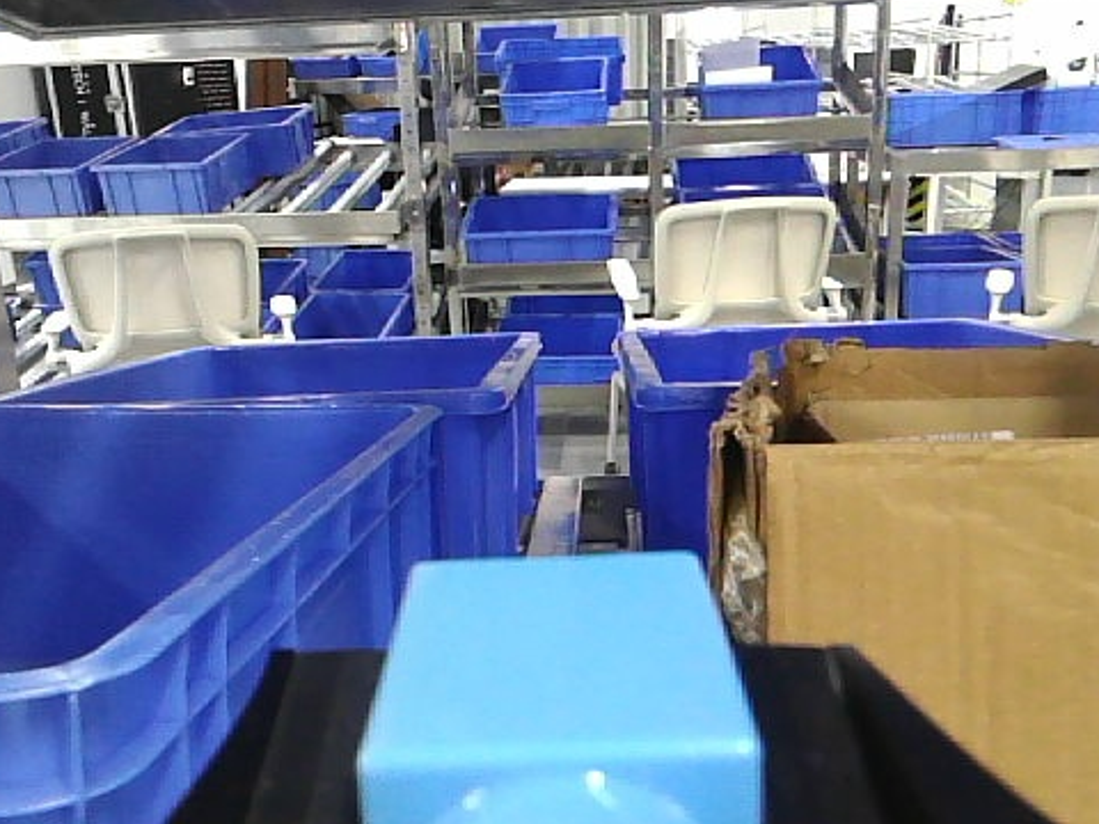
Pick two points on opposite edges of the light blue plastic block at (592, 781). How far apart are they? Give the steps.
Real span: about 3.0 cm
Opposite edges: (360, 781), (761, 781)
Span in pixels = 761 - 360 = 401 px
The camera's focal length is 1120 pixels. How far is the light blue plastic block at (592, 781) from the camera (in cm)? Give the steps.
Distance from the camera = focal length * real span / span in pixels = 1120 * 3.0 / 401 = 8.4 cm
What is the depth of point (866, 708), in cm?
10.0
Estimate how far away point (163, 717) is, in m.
0.283
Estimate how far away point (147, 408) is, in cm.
65.4
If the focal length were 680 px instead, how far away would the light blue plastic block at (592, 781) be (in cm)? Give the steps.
Distance from the camera = focal length * real span / span in pixels = 680 * 3.0 / 401 = 5.1 cm
